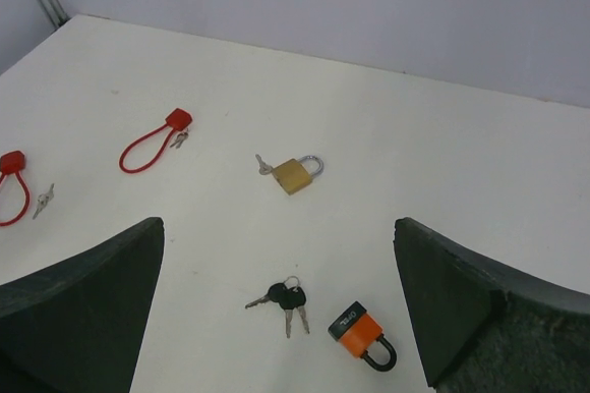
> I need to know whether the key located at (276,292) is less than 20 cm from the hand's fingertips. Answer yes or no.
no
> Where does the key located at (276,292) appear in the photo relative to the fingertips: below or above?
below
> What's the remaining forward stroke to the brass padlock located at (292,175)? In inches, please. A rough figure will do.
~11 in
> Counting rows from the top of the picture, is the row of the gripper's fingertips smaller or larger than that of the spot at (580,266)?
smaller
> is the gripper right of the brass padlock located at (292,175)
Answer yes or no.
no
